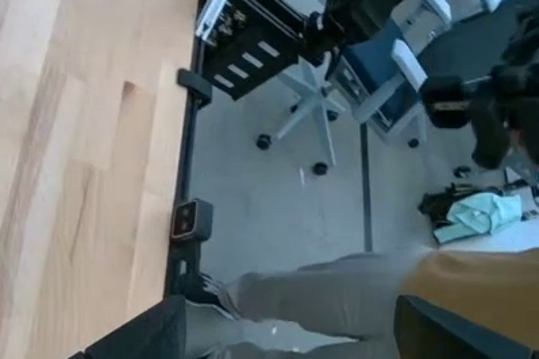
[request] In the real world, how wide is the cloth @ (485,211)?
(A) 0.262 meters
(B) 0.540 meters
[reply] (A)
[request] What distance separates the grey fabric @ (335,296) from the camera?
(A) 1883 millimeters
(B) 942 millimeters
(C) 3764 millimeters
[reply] (B)
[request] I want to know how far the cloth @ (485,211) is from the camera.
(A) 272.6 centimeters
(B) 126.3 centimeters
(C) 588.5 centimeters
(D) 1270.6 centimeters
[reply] (A)
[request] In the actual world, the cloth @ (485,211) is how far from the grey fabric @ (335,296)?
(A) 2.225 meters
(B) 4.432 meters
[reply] (A)
